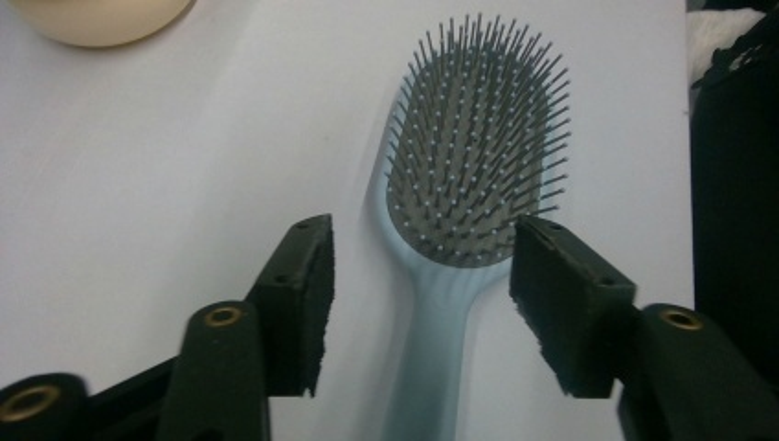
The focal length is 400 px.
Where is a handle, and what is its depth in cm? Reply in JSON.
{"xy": [425, 394], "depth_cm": 15.2}
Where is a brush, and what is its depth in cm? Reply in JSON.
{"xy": [471, 160], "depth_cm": 16.7}
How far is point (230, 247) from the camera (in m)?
0.178
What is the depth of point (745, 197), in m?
0.181
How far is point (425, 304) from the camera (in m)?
0.164
